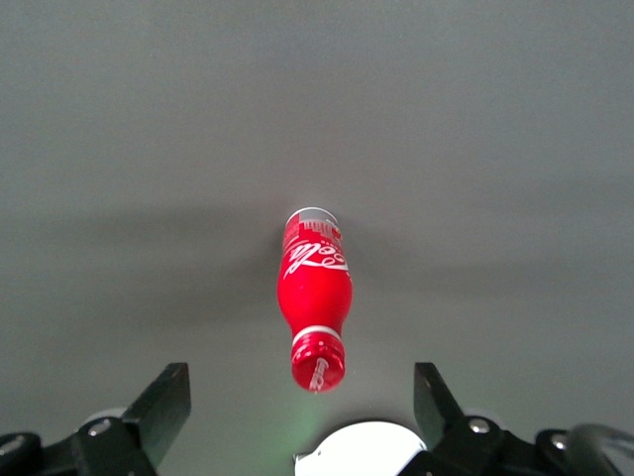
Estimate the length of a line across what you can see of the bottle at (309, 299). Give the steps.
Physical size ≈ 4.6 cm
Opposite edges: (278, 299), (351, 299)
Size in pixels = 351 - 278 = 73 px
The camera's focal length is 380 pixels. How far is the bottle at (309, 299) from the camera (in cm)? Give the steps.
Distance = focal length * physical size / size in pixels = 380 * 4.6 / 73 = 23.9 cm
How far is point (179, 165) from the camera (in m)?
0.336
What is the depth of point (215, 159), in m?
0.335
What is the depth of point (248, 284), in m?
0.387
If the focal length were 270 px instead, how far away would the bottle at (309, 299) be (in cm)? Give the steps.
Distance = focal length * physical size / size in pixels = 270 * 4.6 / 73 = 17.0 cm
